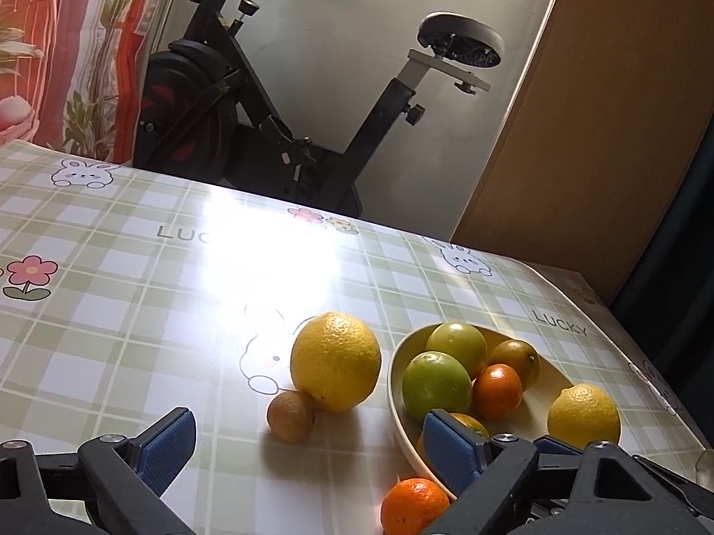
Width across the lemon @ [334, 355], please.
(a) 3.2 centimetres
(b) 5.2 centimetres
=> b
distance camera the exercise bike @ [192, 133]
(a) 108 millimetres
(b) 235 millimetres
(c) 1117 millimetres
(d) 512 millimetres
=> c
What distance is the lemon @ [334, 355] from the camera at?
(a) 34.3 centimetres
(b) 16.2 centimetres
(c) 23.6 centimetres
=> c
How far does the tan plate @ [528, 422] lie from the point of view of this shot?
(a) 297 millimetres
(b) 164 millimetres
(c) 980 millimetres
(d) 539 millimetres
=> a
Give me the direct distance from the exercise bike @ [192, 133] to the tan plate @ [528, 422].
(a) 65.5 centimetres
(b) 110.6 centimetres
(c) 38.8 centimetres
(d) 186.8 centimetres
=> b
